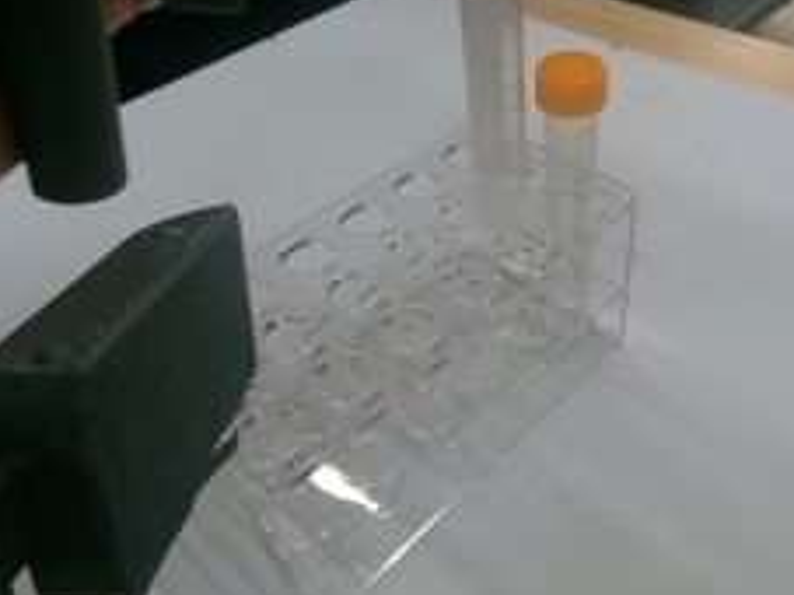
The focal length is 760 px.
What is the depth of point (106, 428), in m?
0.066
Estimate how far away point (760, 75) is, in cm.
49.4
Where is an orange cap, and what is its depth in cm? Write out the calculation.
Position in the image: (571, 68)
Opposite edges: (536, 84), (606, 84)
Span in the image = 606 − 536 = 70 px
Actual span ≈ 2.0 cm
Distance from the camera = focal length × actual span ÷ span in the image = 760 × 2.0 ÷ 70 = 21.7 cm
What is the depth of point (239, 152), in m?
0.414
